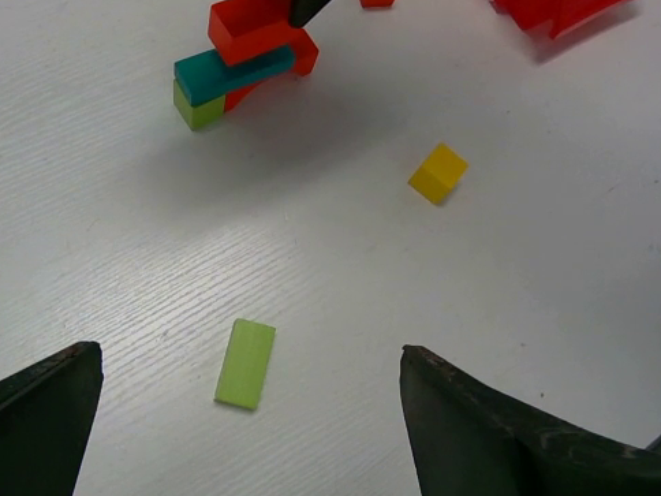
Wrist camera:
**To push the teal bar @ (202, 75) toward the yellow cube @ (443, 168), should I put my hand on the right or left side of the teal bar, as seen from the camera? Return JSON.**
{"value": "left"}

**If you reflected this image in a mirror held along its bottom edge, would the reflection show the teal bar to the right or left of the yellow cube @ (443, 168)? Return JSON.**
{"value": "left"}

